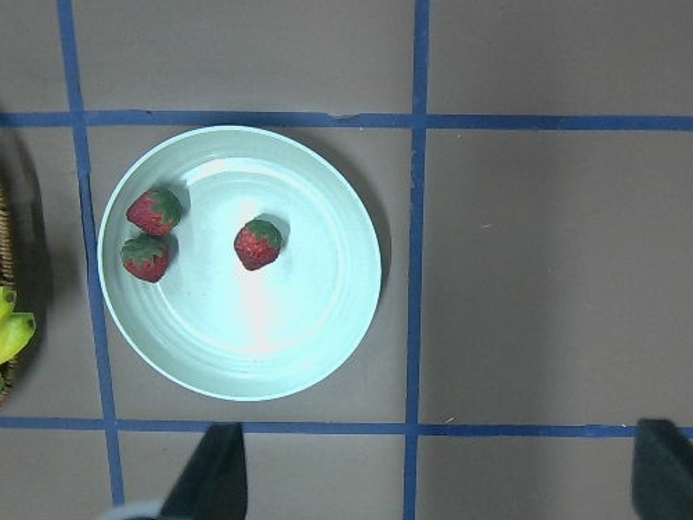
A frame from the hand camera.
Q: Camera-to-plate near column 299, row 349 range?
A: 484mm
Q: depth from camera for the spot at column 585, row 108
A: 438mm
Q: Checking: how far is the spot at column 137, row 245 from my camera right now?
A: 459mm
